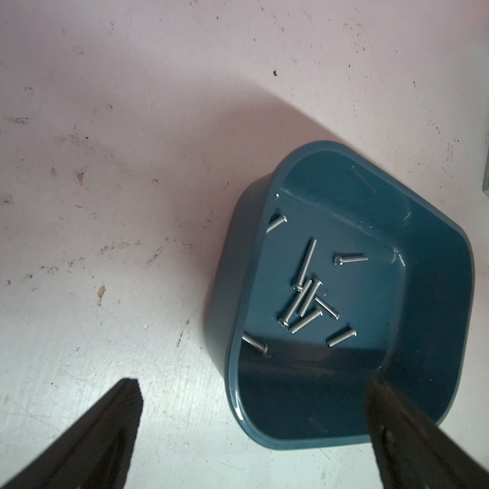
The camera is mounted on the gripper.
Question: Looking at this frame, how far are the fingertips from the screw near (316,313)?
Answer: 15.2 centimetres

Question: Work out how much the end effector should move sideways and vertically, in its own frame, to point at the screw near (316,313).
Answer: 5.7 centimetres right, 7.0 centimetres down

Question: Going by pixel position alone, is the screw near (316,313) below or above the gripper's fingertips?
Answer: above

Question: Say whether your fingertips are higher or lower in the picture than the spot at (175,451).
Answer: higher

